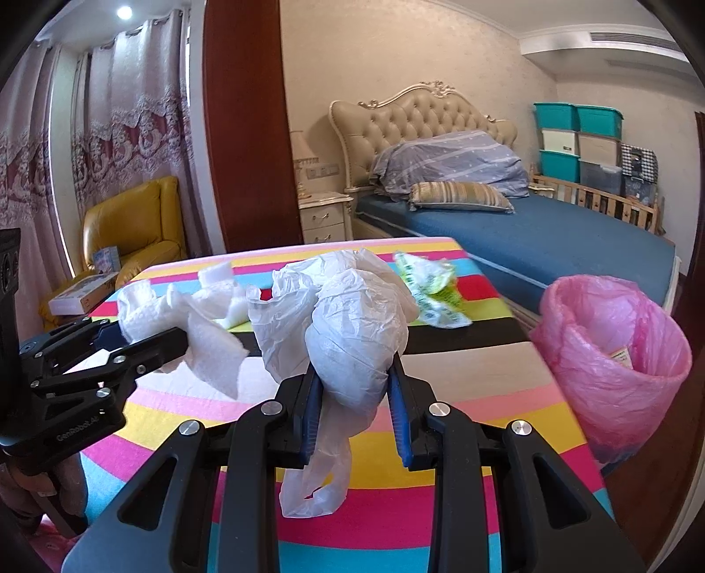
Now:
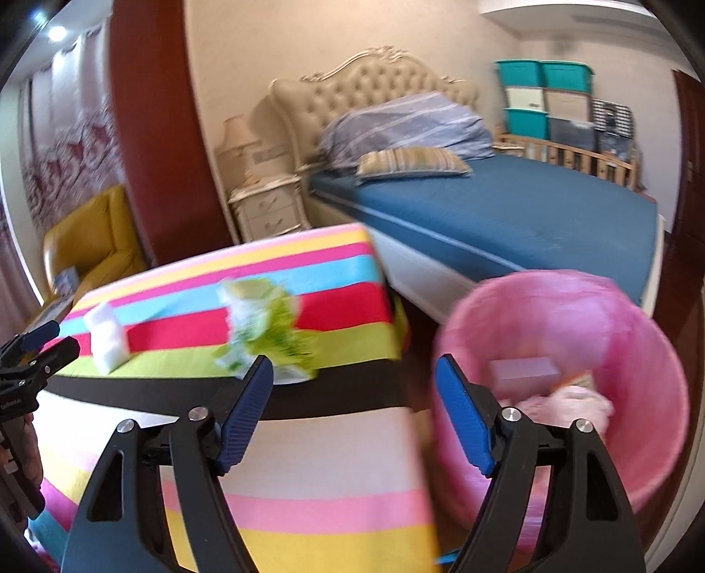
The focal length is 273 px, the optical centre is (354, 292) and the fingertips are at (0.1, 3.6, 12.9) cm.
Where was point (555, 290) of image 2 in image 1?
[599, 289]
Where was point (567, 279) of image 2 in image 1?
[607, 282]
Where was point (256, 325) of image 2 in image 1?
[438, 282]
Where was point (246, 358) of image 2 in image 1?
[432, 304]
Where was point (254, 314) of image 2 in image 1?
[435, 275]
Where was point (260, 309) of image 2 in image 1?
[442, 271]
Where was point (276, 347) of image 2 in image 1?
[445, 302]
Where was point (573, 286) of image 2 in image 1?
[611, 286]
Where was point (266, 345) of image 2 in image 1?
[438, 299]
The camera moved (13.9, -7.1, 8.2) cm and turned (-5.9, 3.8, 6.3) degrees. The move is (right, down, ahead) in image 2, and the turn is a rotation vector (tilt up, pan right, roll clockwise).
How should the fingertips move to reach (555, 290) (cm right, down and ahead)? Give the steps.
Same point in image 1: (599, 289)
Lens distortion: too large to triangulate
Estimated depth ≈ 22.1 cm
Right of the camera ≈ 20.4 cm
Down from the camera ≈ -0.1 cm
Offset = (right, down, depth) - fingertips = (20.4, -0.1, 22.1) - (0.1, 3.6, 12.9) = (20.3, -3.7, 9.2) cm
Between the fingers? no
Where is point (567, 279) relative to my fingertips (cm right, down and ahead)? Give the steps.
Same point in image 1: (607, 282)
Lens distortion: too large to triangulate
Estimated depth ≈ 21.3 cm
Right of the camera ≈ 21.6 cm
Down from the camera ≈ -1.3 cm
Offset = (right, down, depth) - fingertips = (21.6, -1.3, 21.3) - (0.1, 3.6, 12.9) = (21.5, -4.9, 8.4) cm
Between the fingers? no
